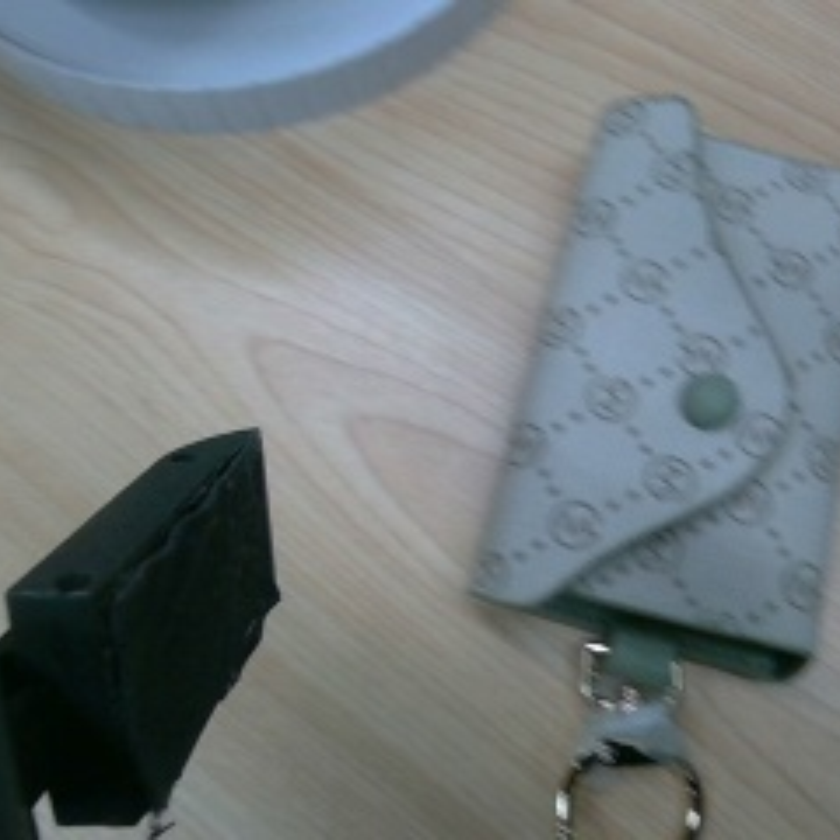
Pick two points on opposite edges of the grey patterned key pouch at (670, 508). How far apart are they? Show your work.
Physical size ≈ 12.8 cm
Edges: (605, 762), (762, 152)
Size in the image = √((762 − 605)² + (762 − 152)²) = 630 px
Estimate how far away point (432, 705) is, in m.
0.148
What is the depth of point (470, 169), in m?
0.178
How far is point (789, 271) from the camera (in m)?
0.152
